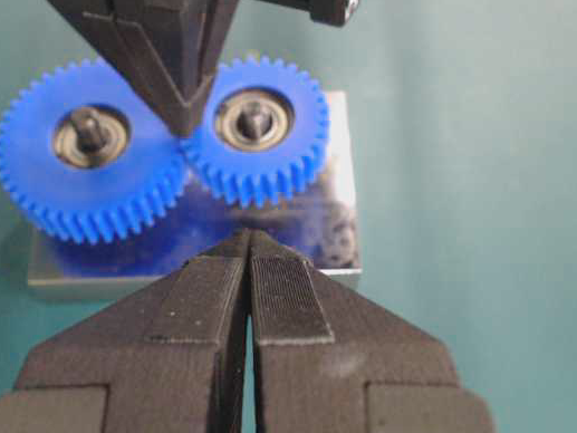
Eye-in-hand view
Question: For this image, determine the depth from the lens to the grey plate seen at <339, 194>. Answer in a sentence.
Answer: The grey plate seen at <339, 194> is at a depth of 323 mm.

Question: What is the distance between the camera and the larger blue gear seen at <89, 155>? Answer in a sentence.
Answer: Seen from the camera, the larger blue gear seen at <89, 155> lies at a depth of 281 mm.

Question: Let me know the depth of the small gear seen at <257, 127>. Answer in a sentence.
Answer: Relative to the camera, the small gear seen at <257, 127> sits at a depth of 271 mm.

